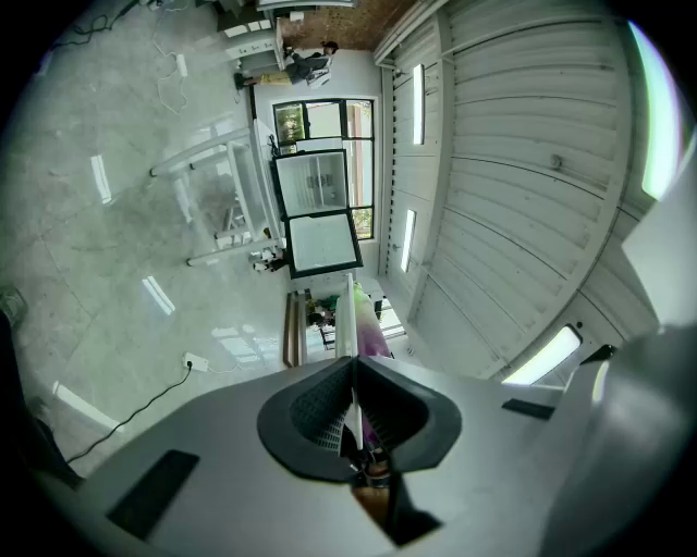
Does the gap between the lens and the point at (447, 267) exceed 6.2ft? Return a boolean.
true
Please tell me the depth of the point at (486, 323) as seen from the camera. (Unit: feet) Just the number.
6.0
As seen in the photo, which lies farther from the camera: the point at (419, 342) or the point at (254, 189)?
point at (419, 342)
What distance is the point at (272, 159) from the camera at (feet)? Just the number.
2.8
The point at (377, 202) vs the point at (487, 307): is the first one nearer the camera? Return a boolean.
false
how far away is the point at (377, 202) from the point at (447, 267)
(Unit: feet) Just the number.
8.4
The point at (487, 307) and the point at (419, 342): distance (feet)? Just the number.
6.6
